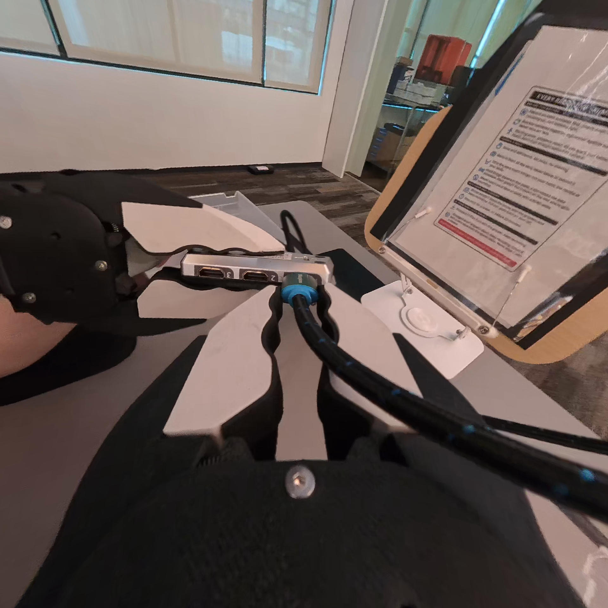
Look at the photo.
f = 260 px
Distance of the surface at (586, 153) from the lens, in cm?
27.7 centimeters
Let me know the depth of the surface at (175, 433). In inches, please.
2.5 inches
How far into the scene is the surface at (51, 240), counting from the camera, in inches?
5.2 inches
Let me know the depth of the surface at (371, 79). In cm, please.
281.8 centimeters
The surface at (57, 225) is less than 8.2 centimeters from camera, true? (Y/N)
N
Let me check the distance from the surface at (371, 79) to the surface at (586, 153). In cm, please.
346.3 centimeters
